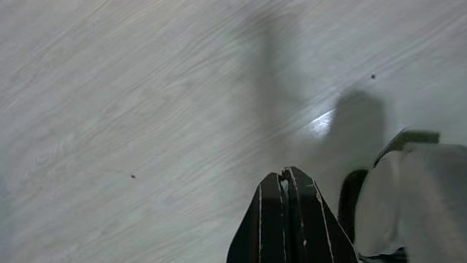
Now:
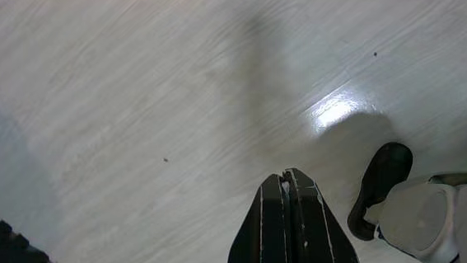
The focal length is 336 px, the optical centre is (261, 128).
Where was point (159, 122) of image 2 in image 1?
[127, 134]
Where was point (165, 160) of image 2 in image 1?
[133, 176]
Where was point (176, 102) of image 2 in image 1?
[147, 113]
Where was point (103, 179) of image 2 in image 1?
[63, 191]
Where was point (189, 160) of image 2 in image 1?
[158, 179]
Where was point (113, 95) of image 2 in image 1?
[78, 100]
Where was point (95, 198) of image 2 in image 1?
[54, 211]
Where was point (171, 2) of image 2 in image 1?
[150, 2]
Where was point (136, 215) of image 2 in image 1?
[97, 234]
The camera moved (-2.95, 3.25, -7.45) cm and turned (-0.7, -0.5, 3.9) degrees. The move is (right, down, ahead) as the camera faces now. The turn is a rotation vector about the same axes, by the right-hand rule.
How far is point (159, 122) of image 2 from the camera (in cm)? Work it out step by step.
Same point in image 1: (127, 134)
Lens distortion: small
Corrected for the turn = (127, 134) rotated by (0.7, 0.5, -3.9) degrees = (131, 139)
Disparity in x = 131 - 159 = -28 px
Pixels from centre = 131 - 261 = -130 px
Depth = (focal length * move right - pixels from centre * move ahead) / disparity = (336 * (-2.95) - (-130) * (-7.45)) / (-28) = (-991.2 - 968.5) / (-28) = -1959.7 / (-28) = 70.0 cm
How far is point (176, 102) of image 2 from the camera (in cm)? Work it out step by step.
Same point in image 1: (147, 113)
Lens distortion: small
Corrected for the turn = (147, 113) rotated by (0.7, 0.5, -3.9) degrees = (149, 117)
Disparity in x = 149 - 176 = -27 px
Pixels from centre = 149 - 261 = -112 px
Depth = (focal length * move right - pixels from centre * move ahead) / disparity = (336 * (-2.95) - (-112) * (-7.45)) / (-27) = (-991.2 - 834.4) / (-27) = -1825.6 / (-27) = 67.6 cm
